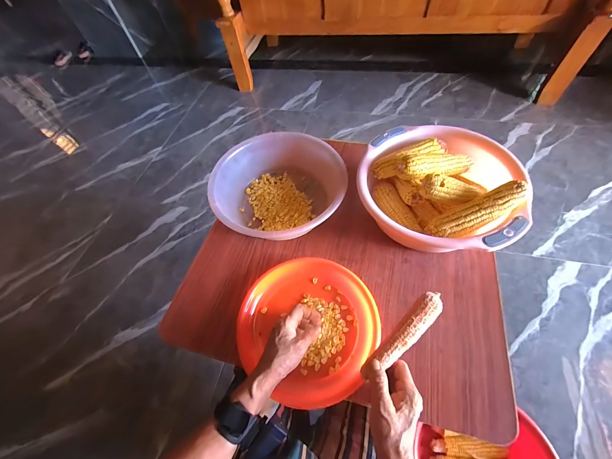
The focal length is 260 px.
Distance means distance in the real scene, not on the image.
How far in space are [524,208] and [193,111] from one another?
160.9 cm

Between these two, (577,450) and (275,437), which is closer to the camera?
(275,437)

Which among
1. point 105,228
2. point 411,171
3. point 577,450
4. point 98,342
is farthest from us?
point 105,228

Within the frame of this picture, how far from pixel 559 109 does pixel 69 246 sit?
2.371 meters

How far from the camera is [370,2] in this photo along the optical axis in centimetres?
126.8

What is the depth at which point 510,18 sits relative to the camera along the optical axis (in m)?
1.223

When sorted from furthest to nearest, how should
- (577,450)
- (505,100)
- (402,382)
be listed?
(505,100) > (577,450) > (402,382)

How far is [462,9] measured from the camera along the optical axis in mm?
1217

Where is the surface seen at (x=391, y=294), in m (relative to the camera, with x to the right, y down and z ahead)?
(0.157, 0.119, 0.478)

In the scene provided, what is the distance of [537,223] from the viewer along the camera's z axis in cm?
110.6

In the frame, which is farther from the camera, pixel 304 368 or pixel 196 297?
pixel 196 297

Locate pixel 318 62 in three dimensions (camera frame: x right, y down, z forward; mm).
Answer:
(82, -1094, 1703)

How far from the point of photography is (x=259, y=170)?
2.083 feet

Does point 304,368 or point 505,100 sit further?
point 505,100

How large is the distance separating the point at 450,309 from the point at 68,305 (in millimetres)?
1205

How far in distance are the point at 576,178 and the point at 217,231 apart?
1595mm

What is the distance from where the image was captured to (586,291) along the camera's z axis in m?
0.908

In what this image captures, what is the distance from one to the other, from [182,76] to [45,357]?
165.4 centimetres

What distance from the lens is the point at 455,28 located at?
1.289 metres

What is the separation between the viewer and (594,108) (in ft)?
4.686

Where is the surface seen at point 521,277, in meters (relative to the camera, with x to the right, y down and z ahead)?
(0.769, 0.170, 0.925)

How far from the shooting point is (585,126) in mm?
1268

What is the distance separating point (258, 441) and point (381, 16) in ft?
5.633
